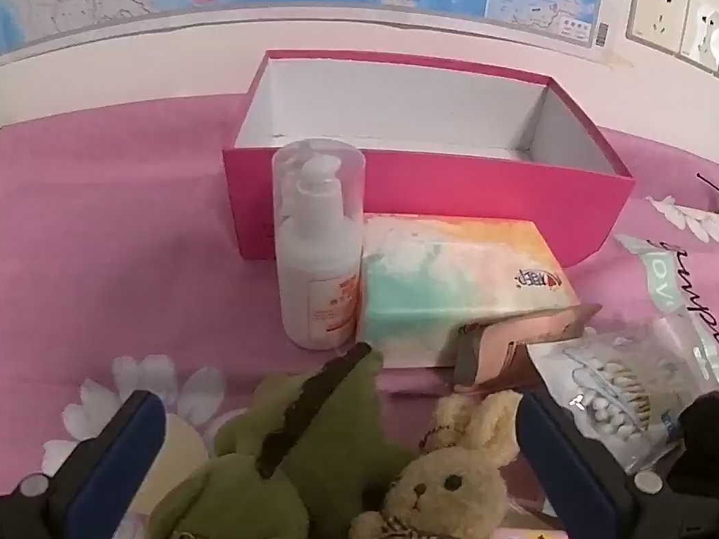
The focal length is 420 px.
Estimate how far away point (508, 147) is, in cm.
41.0
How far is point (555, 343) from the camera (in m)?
0.18
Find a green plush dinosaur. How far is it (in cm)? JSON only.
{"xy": [281, 483], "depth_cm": 13.8}
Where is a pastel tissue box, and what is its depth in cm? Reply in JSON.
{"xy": [450, 286], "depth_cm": 20.7}
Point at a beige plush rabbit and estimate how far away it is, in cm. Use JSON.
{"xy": [423, 537], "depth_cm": 12.4}
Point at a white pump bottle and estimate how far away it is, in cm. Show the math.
Location: (317, 252)
Endpoints: (274, 244), (362, 244)
Size in pixels = 362 - 274 = 88 px
Physical size ~ 4.3 cm
Depth = focal length * physical size / size in pixels = 420 * 4.3 / 88 = 20.5 cm
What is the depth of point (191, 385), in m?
0.21
